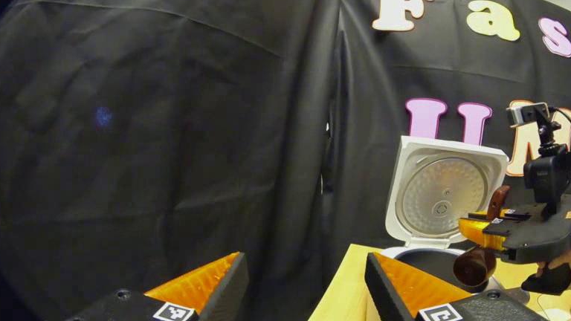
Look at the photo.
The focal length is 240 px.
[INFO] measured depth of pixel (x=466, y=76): 61.5 cm.
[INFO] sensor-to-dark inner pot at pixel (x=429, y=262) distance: 40.6 cm.
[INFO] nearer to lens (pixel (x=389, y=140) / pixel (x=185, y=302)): Pixel (x=185, y=302).
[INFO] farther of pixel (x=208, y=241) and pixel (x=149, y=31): Pixel (x=208, y=241).
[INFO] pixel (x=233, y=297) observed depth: 11.1 cm.
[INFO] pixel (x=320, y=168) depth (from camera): 83.7 cm.
